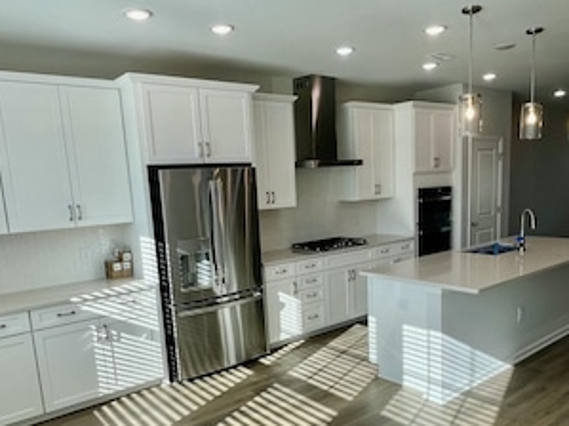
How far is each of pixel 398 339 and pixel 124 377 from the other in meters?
2.17

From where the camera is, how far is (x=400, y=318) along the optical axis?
3602mm

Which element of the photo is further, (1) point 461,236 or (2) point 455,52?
(1) point 461,236

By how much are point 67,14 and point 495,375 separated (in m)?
4.01

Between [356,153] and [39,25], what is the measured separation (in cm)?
322

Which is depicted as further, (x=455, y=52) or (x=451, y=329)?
(x=455, y=52)

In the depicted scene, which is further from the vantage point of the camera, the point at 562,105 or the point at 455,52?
the point at 562,105

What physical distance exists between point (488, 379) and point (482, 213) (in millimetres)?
3212

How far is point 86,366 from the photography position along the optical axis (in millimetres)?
3538

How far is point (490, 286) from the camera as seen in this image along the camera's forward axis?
9.95ft

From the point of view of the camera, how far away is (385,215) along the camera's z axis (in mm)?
5987

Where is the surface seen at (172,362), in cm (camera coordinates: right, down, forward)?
(-92, 127, 394)

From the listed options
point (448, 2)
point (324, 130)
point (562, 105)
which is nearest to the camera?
point (448, 2)

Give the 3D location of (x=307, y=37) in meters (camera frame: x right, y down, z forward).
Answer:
(0.20, -1.32, 3.88)

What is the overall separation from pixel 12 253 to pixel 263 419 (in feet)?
7.49

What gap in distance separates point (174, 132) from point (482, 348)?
300 cm

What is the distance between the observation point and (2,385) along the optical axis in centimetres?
320

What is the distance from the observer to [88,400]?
11.6ft

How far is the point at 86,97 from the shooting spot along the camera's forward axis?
151 inches

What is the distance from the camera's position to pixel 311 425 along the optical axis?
310 centimetres

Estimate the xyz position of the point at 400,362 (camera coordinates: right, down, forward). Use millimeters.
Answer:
(929, 1196, 3634)

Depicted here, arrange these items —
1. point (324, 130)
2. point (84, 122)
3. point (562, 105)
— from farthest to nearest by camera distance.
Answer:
point (562, 105), point (324, 130), point (84, 122)

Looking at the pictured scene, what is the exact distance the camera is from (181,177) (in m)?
3.90
